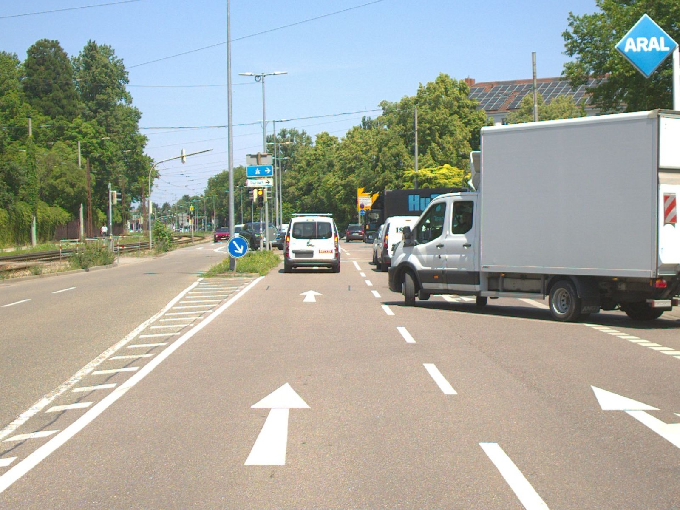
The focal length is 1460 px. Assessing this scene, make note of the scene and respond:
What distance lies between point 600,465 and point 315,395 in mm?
4240

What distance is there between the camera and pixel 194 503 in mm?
8097

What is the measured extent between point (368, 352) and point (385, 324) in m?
5.04

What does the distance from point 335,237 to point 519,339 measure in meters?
25.3

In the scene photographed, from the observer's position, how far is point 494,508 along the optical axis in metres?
8.04

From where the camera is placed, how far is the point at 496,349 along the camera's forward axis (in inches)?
733

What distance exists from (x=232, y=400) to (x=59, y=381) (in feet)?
7.57

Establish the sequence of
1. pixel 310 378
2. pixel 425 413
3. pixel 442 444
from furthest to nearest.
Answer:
pixel 310 378, pixel 425 413, pixel 442 444

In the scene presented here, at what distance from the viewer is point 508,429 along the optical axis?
11160 millimetres

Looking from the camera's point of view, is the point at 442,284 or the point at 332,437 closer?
the point at 332,437

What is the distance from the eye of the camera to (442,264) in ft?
89.3

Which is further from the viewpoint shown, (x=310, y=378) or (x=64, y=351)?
(x=64, y=351)

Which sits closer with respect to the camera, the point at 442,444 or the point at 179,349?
the point at 442,444

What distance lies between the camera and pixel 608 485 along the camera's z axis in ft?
29.0

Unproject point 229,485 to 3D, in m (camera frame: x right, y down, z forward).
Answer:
(-0.66, 1.35, 8.61)

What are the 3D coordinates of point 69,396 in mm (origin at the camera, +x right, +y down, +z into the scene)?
(-2463, 1276, 13217)

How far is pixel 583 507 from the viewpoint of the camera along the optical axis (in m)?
8.10

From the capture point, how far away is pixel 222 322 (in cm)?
2281

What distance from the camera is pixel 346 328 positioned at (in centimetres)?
2191

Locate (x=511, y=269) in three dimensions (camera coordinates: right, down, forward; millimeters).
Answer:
(2979, 249, 25380)

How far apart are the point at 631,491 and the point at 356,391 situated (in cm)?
530

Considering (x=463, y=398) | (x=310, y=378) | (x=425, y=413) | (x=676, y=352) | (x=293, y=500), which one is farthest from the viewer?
(x=676, y=352)

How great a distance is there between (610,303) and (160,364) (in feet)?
32.9
